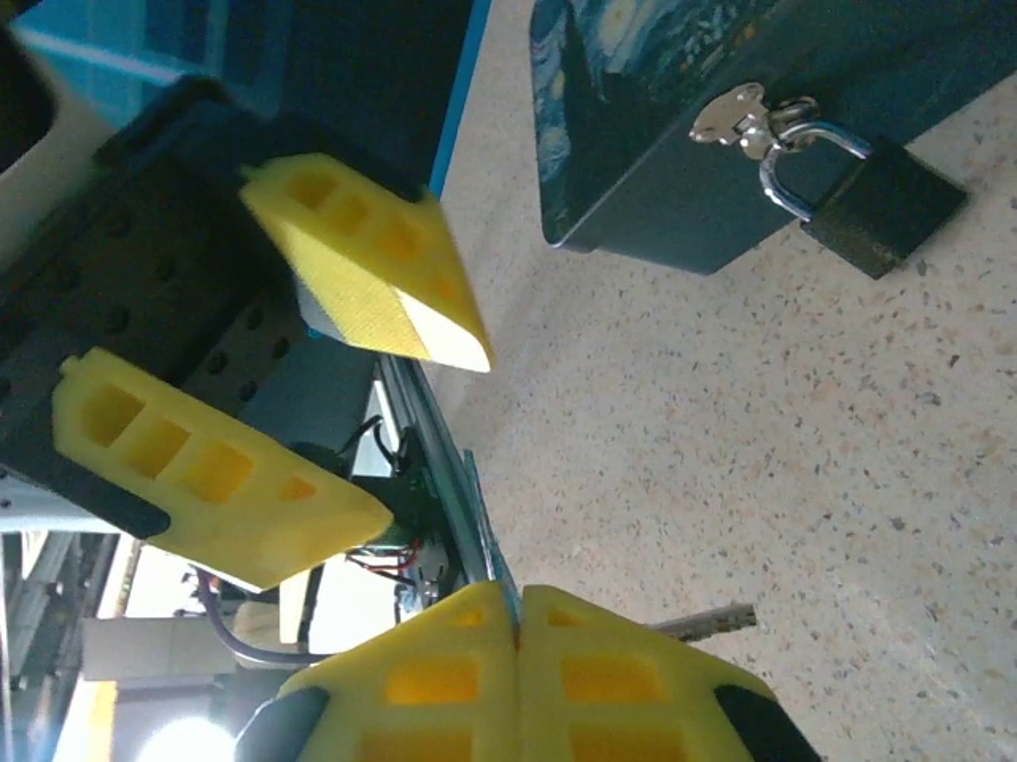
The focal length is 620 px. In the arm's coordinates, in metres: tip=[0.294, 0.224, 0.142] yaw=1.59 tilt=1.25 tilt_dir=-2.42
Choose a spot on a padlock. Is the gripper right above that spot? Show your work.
Padlock: at (884, 207)
Where the gripper would land: (1013, 610)
Error right in the image ≈ 0.006 m, after correcting for the viewing angle (in raw pixels, the point is left of the landing spot)
Error up in the image ≈ 0.105 m
Image right, in the arm's axes = (cos(yaw), sin(yaw)) = (cos(1.59), sin(1.59)) = (-0.019, 1.000)
Image up, in the arm's axes = (-sin(yaw), cos(yaw)) = (-1.000, -0.019)
Move = error right × image right + error up × image up = 0.006 × (-0.019, 1.000) + 0.105 × (-1.000, -0.019) = (-0.105, 0.004) m
Goal = tip + move = (0.294, 0.224) + (-0.105, 0.004) = (0.189, 0.228) m
Length of the move = √((-0.105)² + 0.004²) = 0.105 m
Lined up (within 0.02 m)? 0.105 ≥ 0.02, so no
